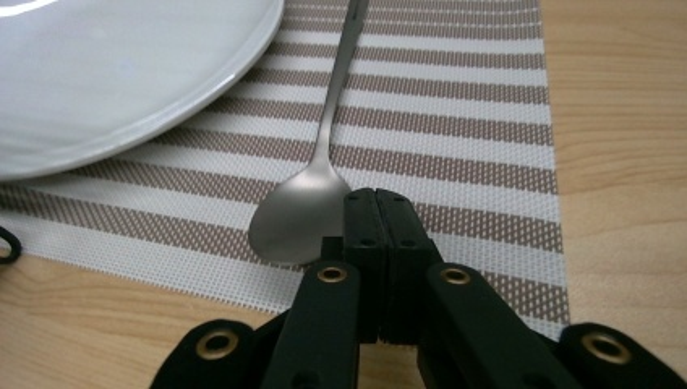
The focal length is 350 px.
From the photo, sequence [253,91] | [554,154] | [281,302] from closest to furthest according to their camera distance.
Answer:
[281,302], [554,154], [253,91]

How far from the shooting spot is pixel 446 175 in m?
0.13

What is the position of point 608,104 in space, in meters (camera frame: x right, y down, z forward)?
(0.110, -0.037, 0.145)

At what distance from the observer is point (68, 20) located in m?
0.22

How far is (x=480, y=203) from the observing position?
12.6 centimetres

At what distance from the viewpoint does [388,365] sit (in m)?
0.10

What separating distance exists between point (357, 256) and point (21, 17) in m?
0.29

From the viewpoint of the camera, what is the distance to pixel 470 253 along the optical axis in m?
0.12

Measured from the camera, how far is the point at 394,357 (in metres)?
0.10

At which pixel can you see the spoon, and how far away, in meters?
(300, 214), 0.110 meters

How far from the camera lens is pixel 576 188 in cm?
12.5

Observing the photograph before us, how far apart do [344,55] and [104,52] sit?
0.455 ft

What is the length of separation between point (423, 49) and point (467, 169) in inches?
3.01

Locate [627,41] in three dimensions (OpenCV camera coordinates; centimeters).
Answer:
(13.4, -7.2, 16.5)

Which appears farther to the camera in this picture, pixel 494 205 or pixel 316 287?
pixel 494 205

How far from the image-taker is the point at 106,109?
0.559 feet

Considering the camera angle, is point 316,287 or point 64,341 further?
point 64,341

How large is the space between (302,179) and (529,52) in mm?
129
